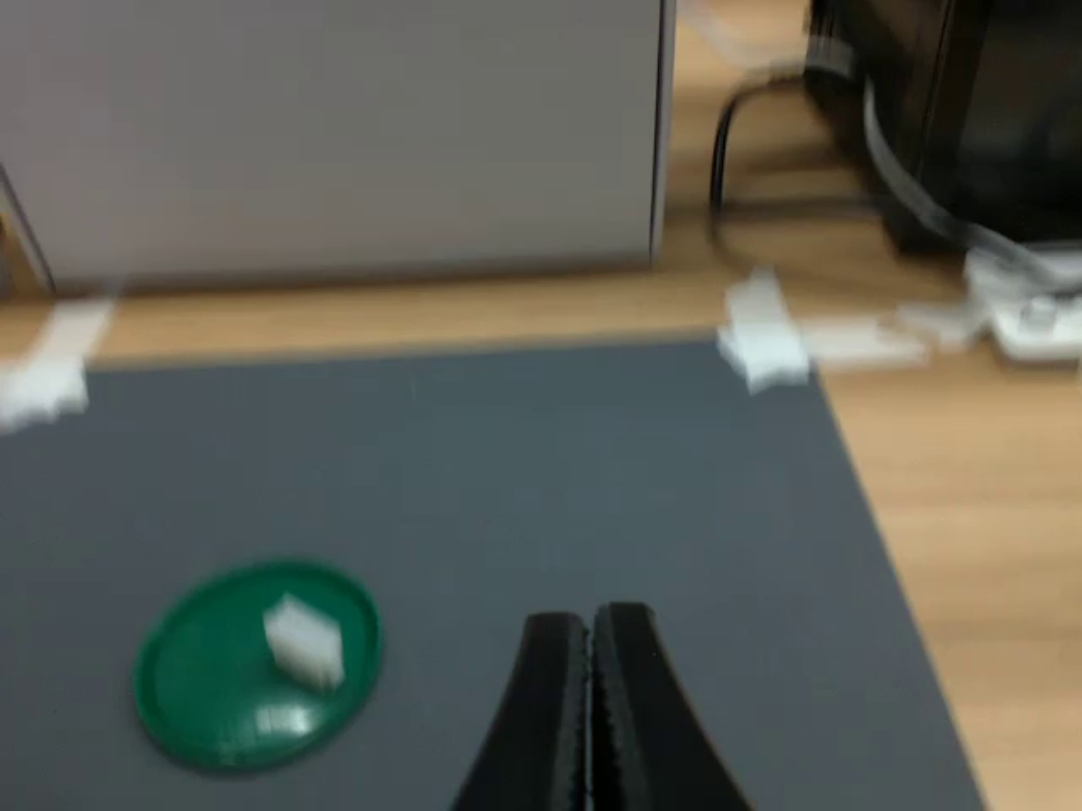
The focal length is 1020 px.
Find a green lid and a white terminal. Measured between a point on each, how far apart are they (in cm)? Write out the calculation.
Green lid: pixel (215, 702), depth: about 37.2 cm
White terminal: pixel (301, 634), depth: about 37.6 cm
Difference across the image: about 3.7 cm
Depth difference = 37.6 - 37.2 = 0.4 cm
Straight-line distance = sqrt(difference across the image^2 + depth difference^2) = sqrt(3.7^2 + 0.4^2) = 3.7 cm
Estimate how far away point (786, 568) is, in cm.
41.4
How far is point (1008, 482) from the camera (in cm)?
45.4
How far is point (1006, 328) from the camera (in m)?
0.52
